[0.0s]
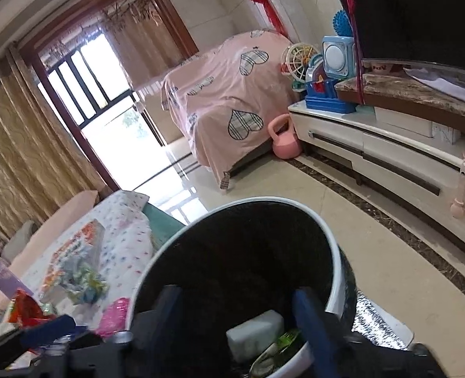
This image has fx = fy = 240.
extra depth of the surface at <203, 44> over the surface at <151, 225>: 1.33 metres
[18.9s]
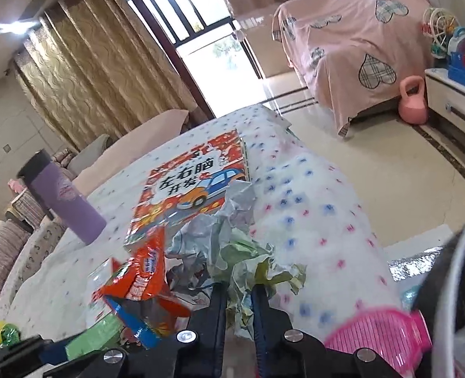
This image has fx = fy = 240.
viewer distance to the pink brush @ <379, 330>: 0.09 metres
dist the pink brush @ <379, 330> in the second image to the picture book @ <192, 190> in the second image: 0.24 metres
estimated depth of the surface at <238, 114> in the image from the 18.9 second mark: 0.51 metres
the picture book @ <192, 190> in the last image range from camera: 0.28 metres
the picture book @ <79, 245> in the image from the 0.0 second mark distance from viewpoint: 0.42 metres
